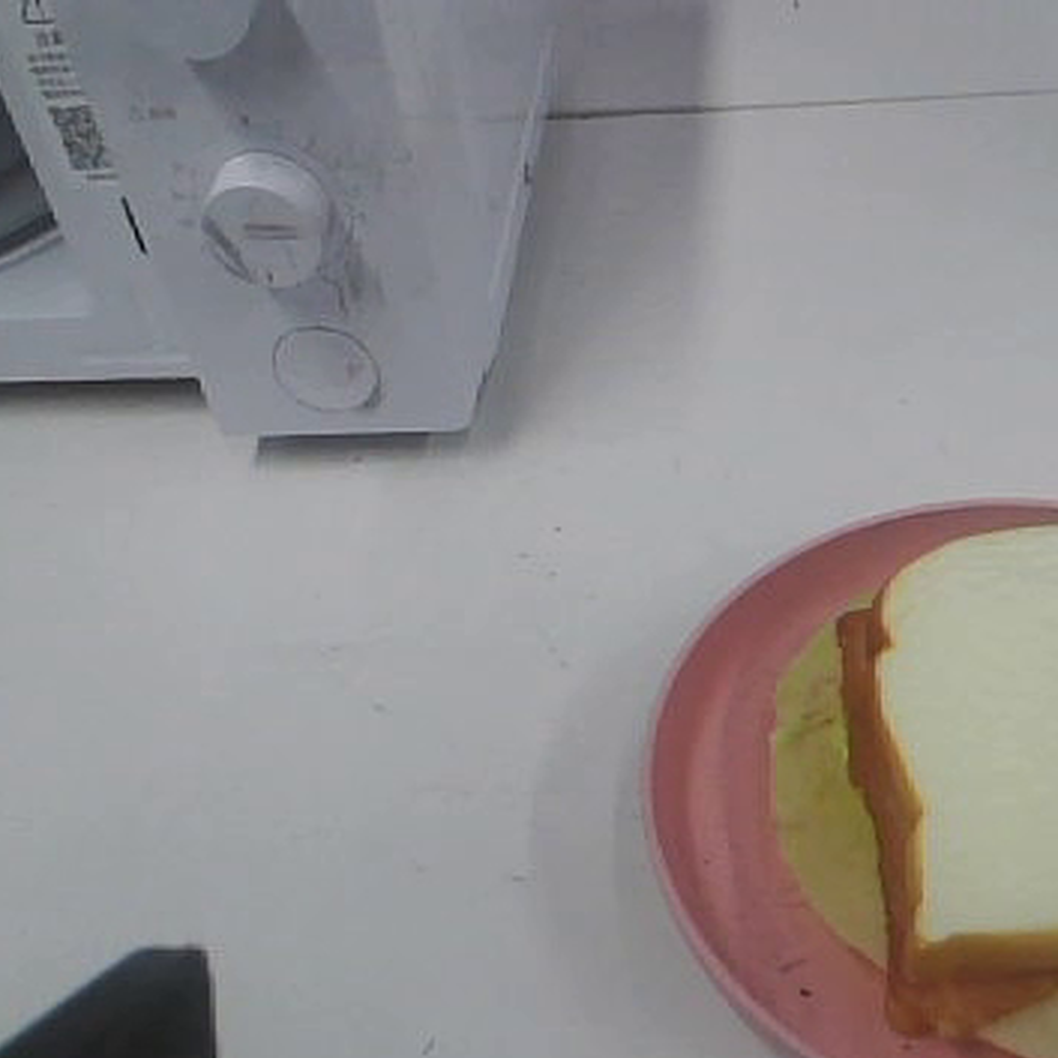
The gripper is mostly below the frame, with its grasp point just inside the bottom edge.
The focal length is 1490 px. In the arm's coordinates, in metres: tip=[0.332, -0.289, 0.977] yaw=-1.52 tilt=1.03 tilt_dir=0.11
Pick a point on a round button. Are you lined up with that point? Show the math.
Round button: pixel (325, 367)
Going straight down, the gripper lands: below the image
Gap right in the image: about -0.133 m
Gap up in the image: about 0.343 m
Image right, in the arm's axes = (cos(yaw), sin(yaw)) = (cos(-1.52), sin(-1.52)) = (0.051, -0.999)
Image up, in the arm's axes = (-sin(yaw), cos(yaw)) = (0.999, 0.051)
Move = gap right * image right + gap up * image up = -0.133 * (0.051, -0.999) + 0.343 * (0.999, 0.051) = (0.336, 0.150) m
Goal = tip + move = (0.332, -0.289) + (0.336, 0.150) = (0.668, -0.139) m
Length of the move = sqrt(0.336^2 + 0.150^2) = 0.368 m
Lined up (within 0.02 m)? 0.368 >= 0.02, so no
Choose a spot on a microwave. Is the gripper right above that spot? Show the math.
Microwave: pixel (250, 196)
Going straight down, the gripper lands: below the image
Gap right in the image: about -0.134 m
Gap up in the image: about 0.333 m
Image right, in the arm's axes = (cos(yaw), sin(yaw)) = (cos(-1.52), sin(-1.52)) = (0.051, -0.999)
Image up, in the arm's axes = (-sin(yaw), cos(yaw)) = (0.999, 0.051)
Move = gap right * image right + gap up * image up = -0.134 * (0.051, -0.999) + 0.333 * (0.999, 0.051) = (0.326, 0.151) m
Goal = tip + move = (0.332, -0.289) + (0.326, 0.151) = (0.658, -0.138) m
Length of the move = sqrt(0.326^2 + 0.151^2) = 0.359 m
Lined up (within 0.02 m)? 0.359 >= 0.02, so no
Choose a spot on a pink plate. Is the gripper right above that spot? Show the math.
Pink plate: pixel (777, 960)
Going straight down, the gripper lands: below the image
Gap right in the image: about 0.011 m
Gap up in the image: about 0.132 m
Image right, in the arm's axes = (cos(yaw), sin(yaw)) = (cos(-1.52), sin(-1.52)) = (0.051, -0.999)
Image up, in the arm's axes = (-sin(yaw), cos(yaw)) = (0.999, 0.051)
Move = gap right * image right + gap up * image up = 0.011 * (0.051, -0.999) + 0.132 * (0.999, 0.051) = (0.132, -0.004) m
Goal = tip + move = (0.332, -0.289) + (0.132, -0.004) = (0.464, -0.293) m
Length of the move = sqrt(0.132^2 + (-0.004)^2) = 0.132 m
Lined up (within 0.02 m)? 0.132 >= 0.02, so no
